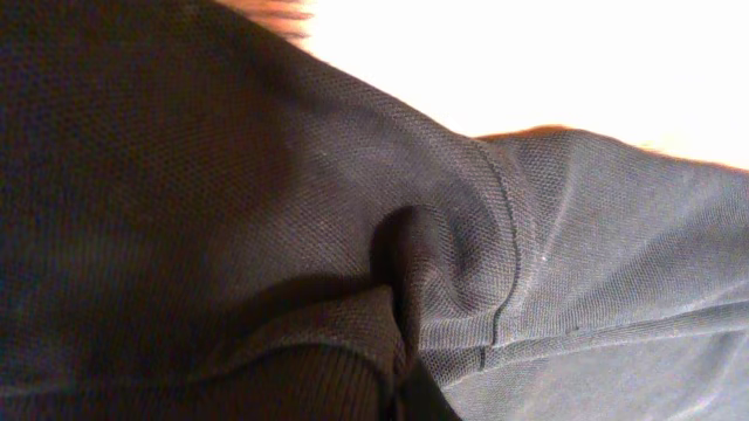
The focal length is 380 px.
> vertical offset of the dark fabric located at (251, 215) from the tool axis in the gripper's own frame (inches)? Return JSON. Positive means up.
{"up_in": 1.4}
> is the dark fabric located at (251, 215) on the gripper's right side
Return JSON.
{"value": false}
